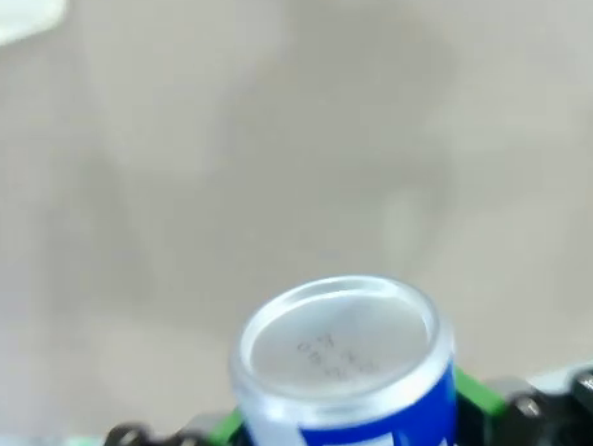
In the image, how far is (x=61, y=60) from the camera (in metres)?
0.250

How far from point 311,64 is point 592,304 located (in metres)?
0.301

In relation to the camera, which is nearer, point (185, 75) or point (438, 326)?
point (438, 326)

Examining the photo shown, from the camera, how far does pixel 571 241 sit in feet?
1.022

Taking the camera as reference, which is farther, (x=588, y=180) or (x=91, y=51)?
(x=588, y=180)

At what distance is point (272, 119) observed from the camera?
0.890ft

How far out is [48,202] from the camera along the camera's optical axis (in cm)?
28.9

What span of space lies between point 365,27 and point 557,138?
0.149 metres

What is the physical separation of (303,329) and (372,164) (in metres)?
0.195

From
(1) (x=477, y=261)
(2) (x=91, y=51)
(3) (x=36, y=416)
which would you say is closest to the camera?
(2) (x=91, y=51)

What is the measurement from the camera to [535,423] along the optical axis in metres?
0.087

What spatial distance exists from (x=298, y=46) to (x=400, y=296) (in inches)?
7.42

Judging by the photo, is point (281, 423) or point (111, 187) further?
point (111, 187)

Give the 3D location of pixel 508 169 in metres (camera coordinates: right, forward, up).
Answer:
(0.139, 0.287, 0.036)

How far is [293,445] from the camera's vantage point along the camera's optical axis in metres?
0.091

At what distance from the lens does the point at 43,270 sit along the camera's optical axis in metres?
0.311

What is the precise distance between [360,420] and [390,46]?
8.77 inches

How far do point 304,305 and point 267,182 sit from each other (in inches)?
7.23

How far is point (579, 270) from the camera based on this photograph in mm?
323

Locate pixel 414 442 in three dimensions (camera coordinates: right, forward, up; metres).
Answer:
(0.024, 0.090, -0.047)

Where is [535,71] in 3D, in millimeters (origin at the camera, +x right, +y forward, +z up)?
(149, 259, 96)

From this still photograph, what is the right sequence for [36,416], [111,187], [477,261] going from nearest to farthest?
1. [111,187]
2. [477,261]
3. [36,416]

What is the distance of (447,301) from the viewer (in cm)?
33.0
